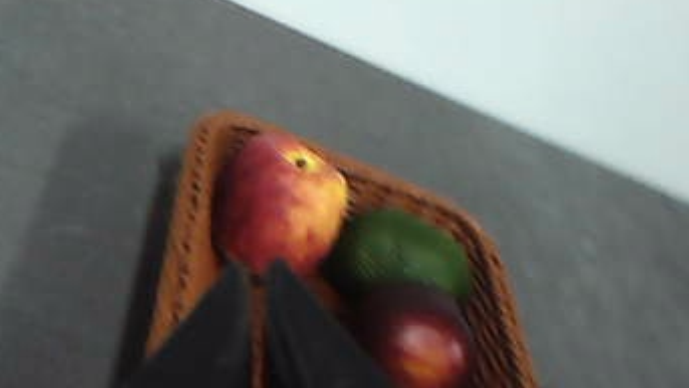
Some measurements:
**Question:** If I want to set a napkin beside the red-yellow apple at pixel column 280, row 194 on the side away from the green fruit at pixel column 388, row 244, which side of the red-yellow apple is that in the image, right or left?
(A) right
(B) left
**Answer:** (B)

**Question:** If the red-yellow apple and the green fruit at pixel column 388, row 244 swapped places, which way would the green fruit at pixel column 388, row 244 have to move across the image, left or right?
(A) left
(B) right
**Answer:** (A)

